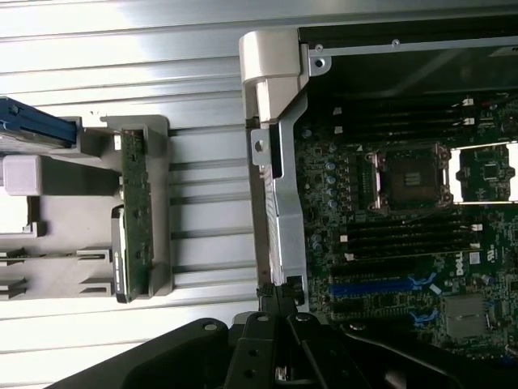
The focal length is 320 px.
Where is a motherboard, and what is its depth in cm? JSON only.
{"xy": [407, 181], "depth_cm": 35.3}
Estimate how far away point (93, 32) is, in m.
0.365
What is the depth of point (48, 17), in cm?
36.3
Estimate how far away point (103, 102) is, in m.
0.367
